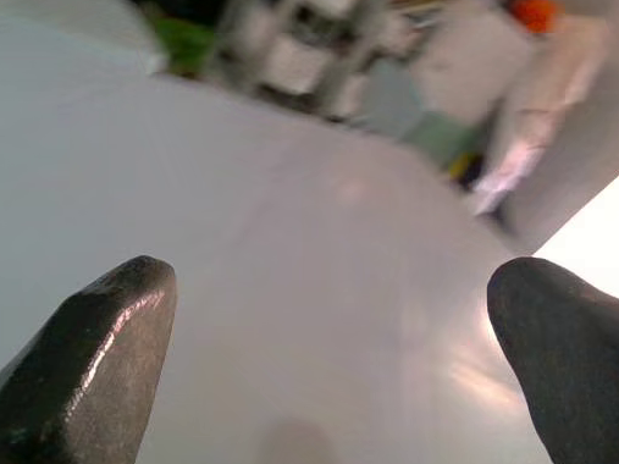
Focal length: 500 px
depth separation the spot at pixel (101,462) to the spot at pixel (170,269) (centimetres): 3.4
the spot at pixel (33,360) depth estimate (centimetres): 6.2
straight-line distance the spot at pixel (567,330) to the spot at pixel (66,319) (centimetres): 7.6
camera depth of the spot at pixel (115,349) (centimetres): 6.8
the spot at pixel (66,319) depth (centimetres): 6.9
